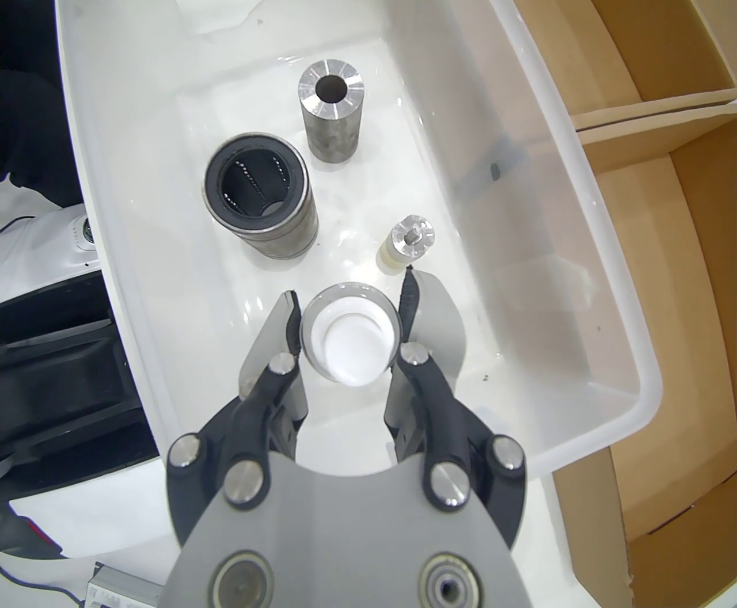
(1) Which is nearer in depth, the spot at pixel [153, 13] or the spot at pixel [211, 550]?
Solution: the spot at pixel [211, 550]
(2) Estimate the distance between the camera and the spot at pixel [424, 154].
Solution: about 20.6 centimetres
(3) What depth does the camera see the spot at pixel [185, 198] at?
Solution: about 19.0 centimetres
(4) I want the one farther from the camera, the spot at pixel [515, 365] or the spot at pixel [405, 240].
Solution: the spot at pixel [515, 365]
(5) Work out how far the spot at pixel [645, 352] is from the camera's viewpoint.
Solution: about 10.6 centimetres
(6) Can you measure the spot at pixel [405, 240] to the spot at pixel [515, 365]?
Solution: about 12.5 centimetres
